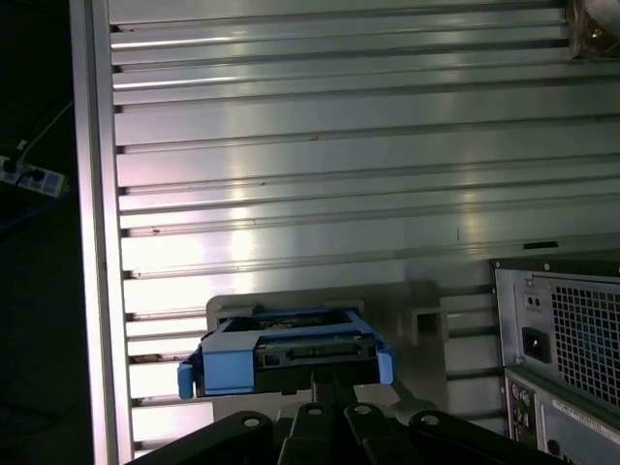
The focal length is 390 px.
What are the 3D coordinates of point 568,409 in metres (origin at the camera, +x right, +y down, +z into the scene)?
(0.186, 0.123, 0.271)

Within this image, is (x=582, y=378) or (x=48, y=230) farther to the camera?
(x=48, y=230)

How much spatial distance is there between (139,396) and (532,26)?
528 mm

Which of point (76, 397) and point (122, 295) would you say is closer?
point (122, 295)

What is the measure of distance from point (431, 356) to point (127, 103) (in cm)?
37.8

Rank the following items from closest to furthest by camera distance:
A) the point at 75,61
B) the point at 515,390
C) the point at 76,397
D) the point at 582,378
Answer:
the point at 582,378 → the point at 515,390 → the point at 75,61 → the point at 76,397

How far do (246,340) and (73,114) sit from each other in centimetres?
126.2

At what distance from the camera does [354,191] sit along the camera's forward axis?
14.60 inches

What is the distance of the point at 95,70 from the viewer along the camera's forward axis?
0.373m

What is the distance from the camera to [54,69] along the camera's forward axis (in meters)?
1.194

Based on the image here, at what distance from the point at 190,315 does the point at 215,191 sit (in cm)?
12.0

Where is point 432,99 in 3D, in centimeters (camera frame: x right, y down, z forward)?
(12.3, -13.5, 37.7)

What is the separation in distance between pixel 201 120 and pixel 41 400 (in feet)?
4.003

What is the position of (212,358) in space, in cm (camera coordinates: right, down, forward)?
(-5.0, 6.5, 20.3)

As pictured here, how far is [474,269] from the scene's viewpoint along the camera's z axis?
370 millimetres

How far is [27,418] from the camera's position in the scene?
3.778 feet

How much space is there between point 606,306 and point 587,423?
0.080 meters

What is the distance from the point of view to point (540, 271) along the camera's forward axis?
1.045 feet

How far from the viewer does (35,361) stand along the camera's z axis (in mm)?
1156

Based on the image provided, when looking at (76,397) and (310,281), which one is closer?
(310,281)

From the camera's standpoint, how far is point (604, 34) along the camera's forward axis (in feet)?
1.223

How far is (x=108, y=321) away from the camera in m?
0.363

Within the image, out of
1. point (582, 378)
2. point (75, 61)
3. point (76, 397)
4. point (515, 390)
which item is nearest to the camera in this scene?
point (582, 378)
